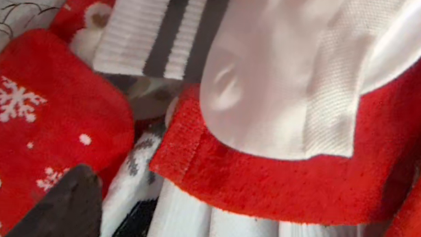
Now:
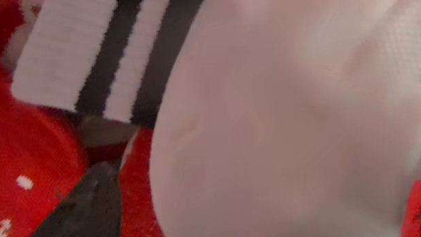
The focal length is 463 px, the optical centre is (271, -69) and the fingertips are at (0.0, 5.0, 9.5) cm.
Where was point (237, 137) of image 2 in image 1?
[267, 65]
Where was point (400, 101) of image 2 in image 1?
[357, 38]
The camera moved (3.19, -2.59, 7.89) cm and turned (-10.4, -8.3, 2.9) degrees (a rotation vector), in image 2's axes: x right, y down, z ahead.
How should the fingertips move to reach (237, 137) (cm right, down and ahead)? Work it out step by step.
In image 1: (267, 65)
Lens distortion: small
Without the rotation = (267, 65) rotated by (10.4, 8.3, -2.9) degrees = (338, -23)
Parallax in y = -23 - 137 = -160 px
Pixels from centre = -23 - (-69) = 46 px
Depth = (focal length × move down - pixels from centre × move ahead) / parallax = (463 × (-2.59) - 46 × 7.89) / (-160) = (-1199.17 - 362.94) / (-160) = -1562.11 / (-160) = 9.8 cm
Right of the camera ≈ -0.7 cm
Down from the camera ≈ 4.1 cm
Offset = (right, down, depth) - fingertips = (-0.7, 4.1, 9.8) - (0.0, 5.0, 9.5) = (-0.7, -0.9, 0.3) cm
Between the fingers? maybe
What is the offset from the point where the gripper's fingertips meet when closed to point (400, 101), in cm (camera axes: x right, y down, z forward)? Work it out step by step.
In image 1: (357, 38)
Lens distortion: small
Without the rotation = (357, 38) rotated by (10.4, 8.3, -2.9) degrees = (429, -52)
Parallax in y = -52 - 101 = -153 px
Pixels from centre = -52 - (-69) = 17 px
Depth = (focal length × move down - pixels from centre × move ahead) / parallax = (463 × (-2.59) - 17 × 7.89) / (-153) = (-1199.17 - 134.13) / (-153) = -1333.3 / (-153) = 8.7 cm
Right of the camera ≈ 2.4 cm
Down from the camera ≈ 3.0 cm
Offset = (right, down, depth) - fingertips = (2.4, 3.0, 8.7) - (0.0, 5.0, 9.5) = (2.4, -2.0, -0.8) cm
Between the fingers? no
